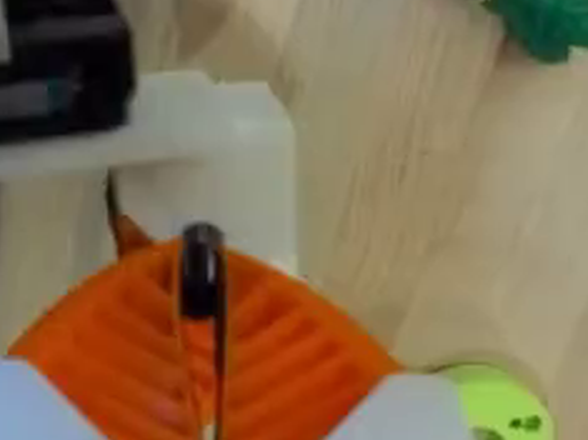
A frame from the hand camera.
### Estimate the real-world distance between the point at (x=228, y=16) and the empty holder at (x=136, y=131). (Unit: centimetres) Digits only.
19.3

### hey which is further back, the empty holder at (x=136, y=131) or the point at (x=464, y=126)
point at (x=464, y=126)

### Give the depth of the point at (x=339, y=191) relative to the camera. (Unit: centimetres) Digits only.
40.8

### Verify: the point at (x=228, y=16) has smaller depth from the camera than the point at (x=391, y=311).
Yes.

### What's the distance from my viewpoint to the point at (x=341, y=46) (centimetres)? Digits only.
38.2

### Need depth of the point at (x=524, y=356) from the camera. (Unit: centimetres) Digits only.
46.7

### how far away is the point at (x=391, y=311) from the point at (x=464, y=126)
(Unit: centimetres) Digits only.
9.3

